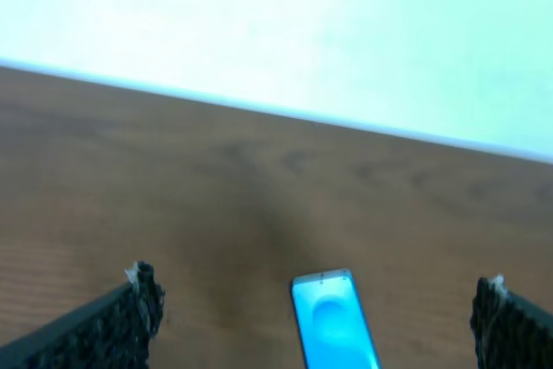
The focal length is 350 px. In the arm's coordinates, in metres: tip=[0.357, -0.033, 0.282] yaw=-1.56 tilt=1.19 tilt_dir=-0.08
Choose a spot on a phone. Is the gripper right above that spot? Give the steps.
Phone: at (330, 316)
Where the gripper would land: below the image
Gap right in the image ≈ 0.080 m
Gap up in the image ≈ 0.098 m
Image right, in the arm's axes = (cos(yaw), sin(yaw)) = (cos(-1.56), sin(-1.56)) = (0.011, -1.000)
Image up, in the arm's axes = (-sin(yaw), cos(yaw)) = (1.000, 0.011)
Move = gap right · image right + gap up · image up = 0.080 · (0.011, -1.000) + 0.098 · (1.000, 0.011) = (0.099, -0.079) m
New position = tip + move = (0.357, -0.033) + (0.099, -0.079) = (0.456, -0.112) m
Length of the move = √(0.099² + (-0.079)²) = 0.127 m
Lined up (within 0.02 m)? 0.127 ≥ 0.02, so no
